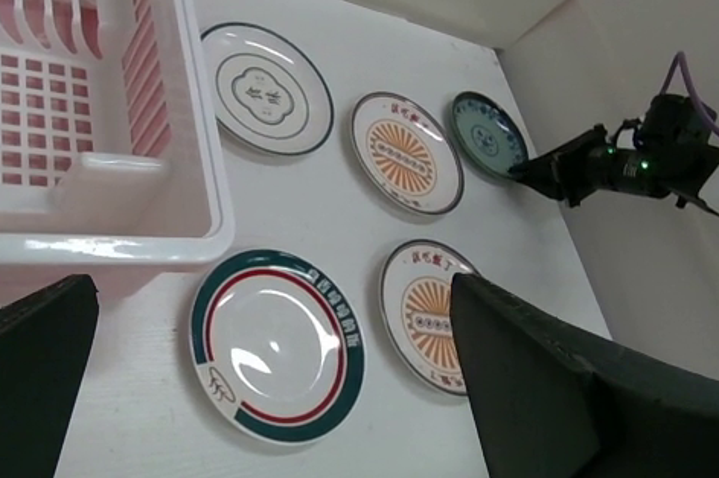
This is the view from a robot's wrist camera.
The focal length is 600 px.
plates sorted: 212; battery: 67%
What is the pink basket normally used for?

It is normally used for holding or draining dishes.

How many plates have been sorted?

212 plates have been sorted.

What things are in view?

Five round plates, a pink plastic basket, a white table, black gripper fingers and another black robot arm are in view.

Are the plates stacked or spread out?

Spread out

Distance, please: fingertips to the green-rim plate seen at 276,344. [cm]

40.3 cm

